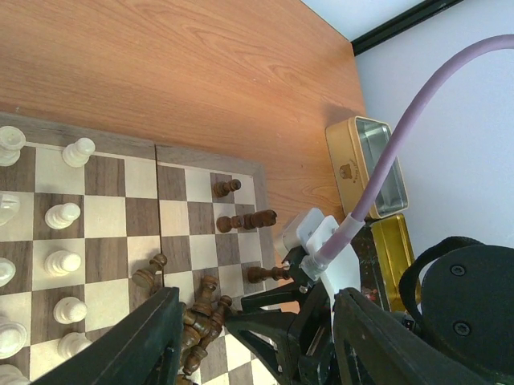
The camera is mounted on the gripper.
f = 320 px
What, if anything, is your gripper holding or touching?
Your gripper is reaching over the dark brown chess pieces, but it isn't clear whether it is touching any of them.
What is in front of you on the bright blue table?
The table is brown wood, with a chessboard on it.
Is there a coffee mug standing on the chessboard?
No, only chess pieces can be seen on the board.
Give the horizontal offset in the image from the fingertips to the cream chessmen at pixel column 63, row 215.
left 11.6 centimetres
